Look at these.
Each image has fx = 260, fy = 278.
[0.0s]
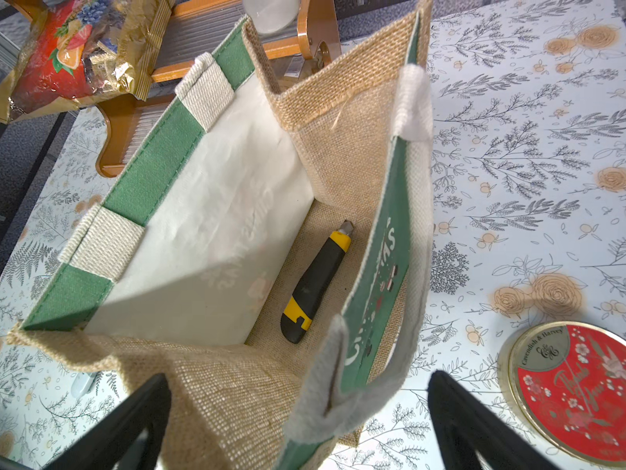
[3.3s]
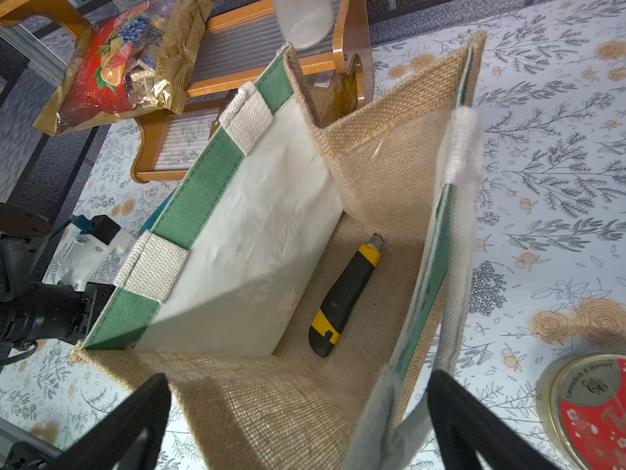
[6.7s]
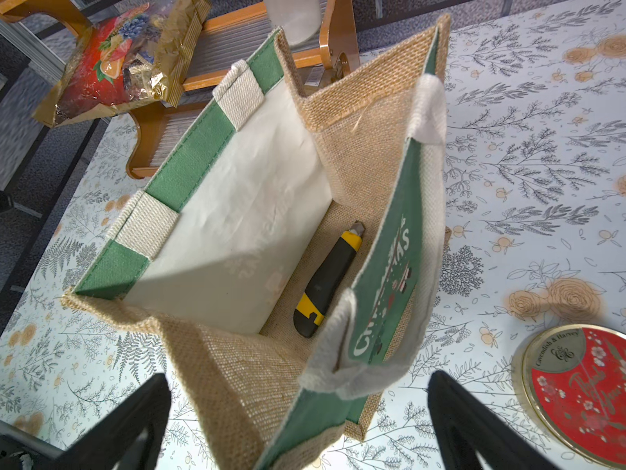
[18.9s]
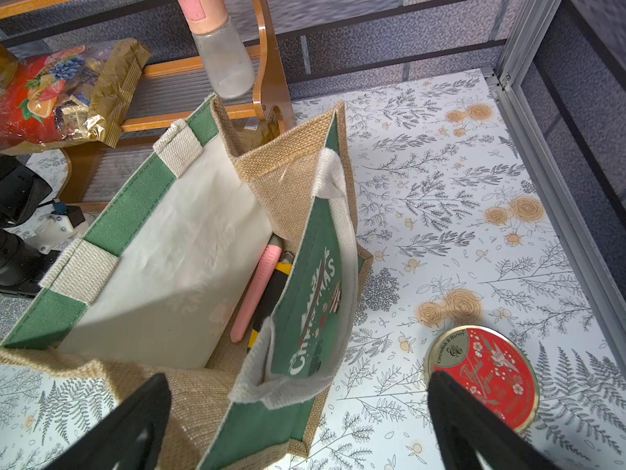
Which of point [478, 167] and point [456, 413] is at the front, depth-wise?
Point [456, 413]
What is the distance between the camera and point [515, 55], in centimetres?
54.1 cm
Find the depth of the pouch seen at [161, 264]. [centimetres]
24.8 cm
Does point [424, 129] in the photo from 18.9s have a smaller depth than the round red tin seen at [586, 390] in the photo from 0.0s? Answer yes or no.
No
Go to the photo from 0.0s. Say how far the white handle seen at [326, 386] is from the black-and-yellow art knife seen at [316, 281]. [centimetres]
25.3 cm
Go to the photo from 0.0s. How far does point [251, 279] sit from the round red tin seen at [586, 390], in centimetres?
31.5 cm
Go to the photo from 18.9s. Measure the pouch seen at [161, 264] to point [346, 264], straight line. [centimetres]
18.0 cm
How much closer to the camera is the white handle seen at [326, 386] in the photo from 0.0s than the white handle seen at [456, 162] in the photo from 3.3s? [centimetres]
3.2 cm
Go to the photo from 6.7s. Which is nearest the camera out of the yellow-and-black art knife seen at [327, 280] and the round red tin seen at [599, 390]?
The round red tin
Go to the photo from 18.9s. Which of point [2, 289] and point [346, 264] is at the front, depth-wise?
Point [346, 264]
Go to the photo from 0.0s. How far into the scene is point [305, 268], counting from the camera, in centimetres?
36.5 cm
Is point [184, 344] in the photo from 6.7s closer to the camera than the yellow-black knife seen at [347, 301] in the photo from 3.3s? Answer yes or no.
Yes
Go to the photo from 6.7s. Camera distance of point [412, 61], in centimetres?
17.4 cm
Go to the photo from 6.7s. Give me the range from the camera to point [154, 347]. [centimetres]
39.8 cm
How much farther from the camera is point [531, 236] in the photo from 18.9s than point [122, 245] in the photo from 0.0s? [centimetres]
21.9 cm
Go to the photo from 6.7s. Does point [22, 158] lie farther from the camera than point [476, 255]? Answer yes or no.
Yes
